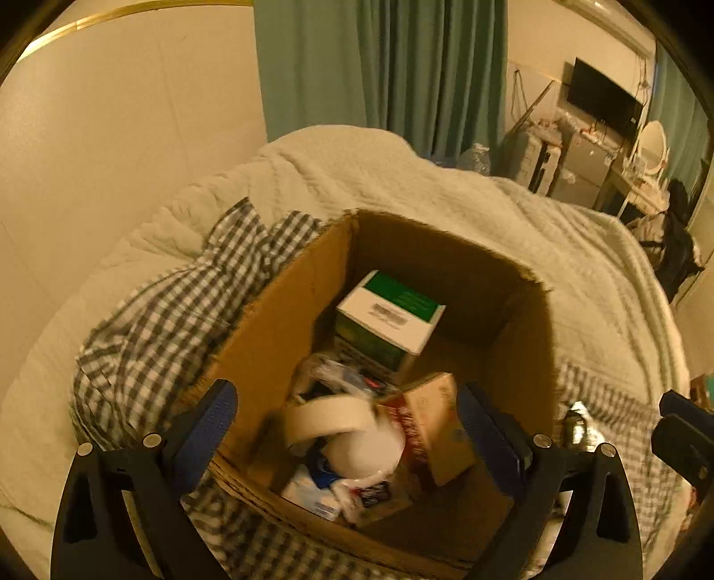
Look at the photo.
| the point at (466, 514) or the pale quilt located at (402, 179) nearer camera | The point at (466, 514). |
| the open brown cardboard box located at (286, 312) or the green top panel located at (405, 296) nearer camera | The open brown cardboard box. |
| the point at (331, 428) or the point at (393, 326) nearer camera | The point at (331, 428). |
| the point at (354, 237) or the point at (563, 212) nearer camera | The point at (354, 237). |
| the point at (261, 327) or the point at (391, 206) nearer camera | The point at (261, 327). |
